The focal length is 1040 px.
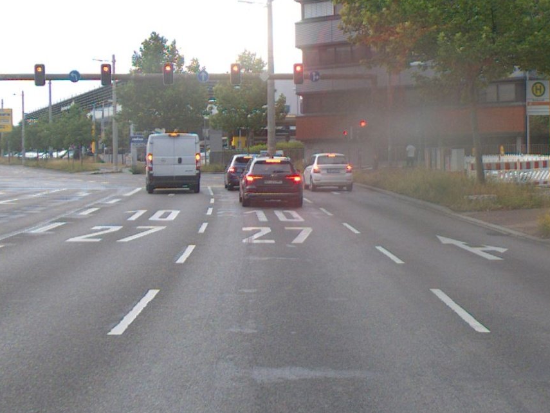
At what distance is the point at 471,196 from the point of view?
94.6 feet

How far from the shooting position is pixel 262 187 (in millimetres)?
29815

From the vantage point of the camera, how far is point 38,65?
5271 cm

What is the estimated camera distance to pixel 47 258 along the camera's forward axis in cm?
1565

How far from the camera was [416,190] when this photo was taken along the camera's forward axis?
35.1m

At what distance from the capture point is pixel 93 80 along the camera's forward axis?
5336 cm

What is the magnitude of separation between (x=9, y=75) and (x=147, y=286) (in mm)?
42878

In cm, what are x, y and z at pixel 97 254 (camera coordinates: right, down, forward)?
(-272, 70, 1625)

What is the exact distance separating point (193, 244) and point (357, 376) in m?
11.1

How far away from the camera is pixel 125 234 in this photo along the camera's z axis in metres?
20.1

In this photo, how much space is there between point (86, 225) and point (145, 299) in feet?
39.7

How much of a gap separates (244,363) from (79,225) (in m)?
15.6

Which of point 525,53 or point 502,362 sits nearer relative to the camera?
point 502,362

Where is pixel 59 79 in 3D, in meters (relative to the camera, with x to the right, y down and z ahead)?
(-10.91, -6.12, 53.17)

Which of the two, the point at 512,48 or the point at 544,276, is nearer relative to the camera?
the point at 544,276

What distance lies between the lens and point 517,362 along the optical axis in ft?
25.8

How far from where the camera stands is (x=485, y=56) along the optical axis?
29.3 m

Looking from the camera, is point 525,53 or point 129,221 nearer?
point 129,221

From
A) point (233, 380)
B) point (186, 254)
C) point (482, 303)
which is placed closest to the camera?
point (233, 380)

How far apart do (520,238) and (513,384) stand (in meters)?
13.0

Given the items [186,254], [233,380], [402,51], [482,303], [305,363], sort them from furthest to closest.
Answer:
[402,51] → [186,254] → [482,303] → [305,363] → [233,380]

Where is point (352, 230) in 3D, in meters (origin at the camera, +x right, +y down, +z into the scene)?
(1.62, 0.47, 21.74)

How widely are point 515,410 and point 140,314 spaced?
15.6 feet
